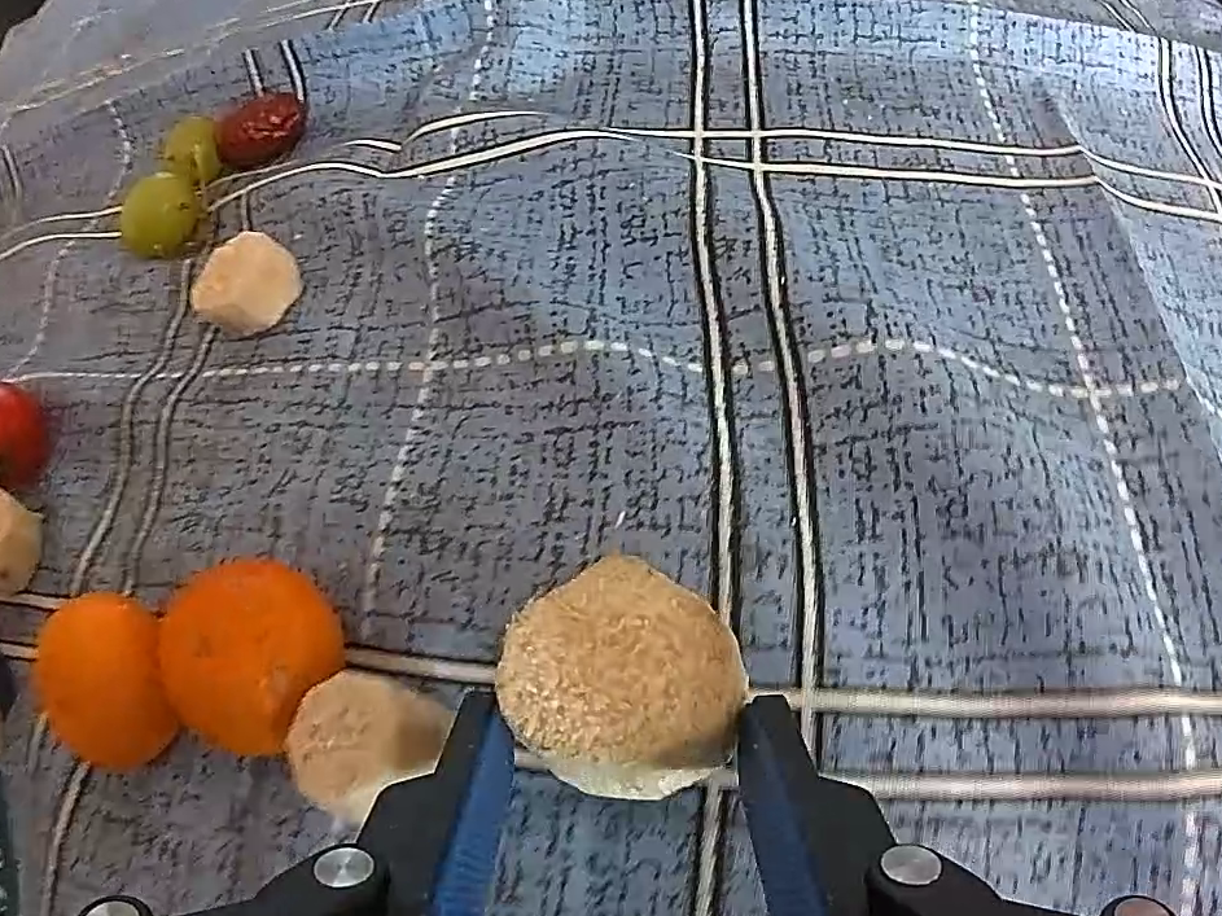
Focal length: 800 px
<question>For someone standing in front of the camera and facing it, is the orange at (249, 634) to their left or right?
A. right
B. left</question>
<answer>A</answer>
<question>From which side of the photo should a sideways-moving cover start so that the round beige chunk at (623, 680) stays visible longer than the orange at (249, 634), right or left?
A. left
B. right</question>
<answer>A</answer>
